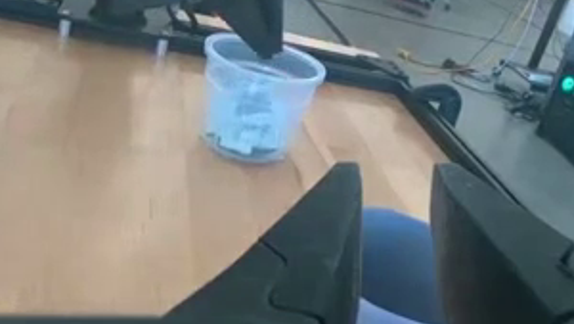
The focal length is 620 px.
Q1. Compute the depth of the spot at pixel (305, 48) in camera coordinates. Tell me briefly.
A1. 0.815 m from the camera.

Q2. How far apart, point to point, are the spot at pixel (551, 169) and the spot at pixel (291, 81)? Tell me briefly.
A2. Close to 2.962 m.

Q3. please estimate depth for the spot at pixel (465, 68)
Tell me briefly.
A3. Roughly 4.022 m from the viewpoint.

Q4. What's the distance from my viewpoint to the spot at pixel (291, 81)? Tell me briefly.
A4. About 0.494 m from the camera.

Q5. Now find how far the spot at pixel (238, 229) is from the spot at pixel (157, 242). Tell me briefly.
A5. About 0.059 m apart.

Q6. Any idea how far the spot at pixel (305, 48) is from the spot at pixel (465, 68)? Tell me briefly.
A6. Roughly 3.450 m in a straight line.

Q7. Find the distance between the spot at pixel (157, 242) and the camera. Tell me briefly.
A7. Close to 0.404 m.

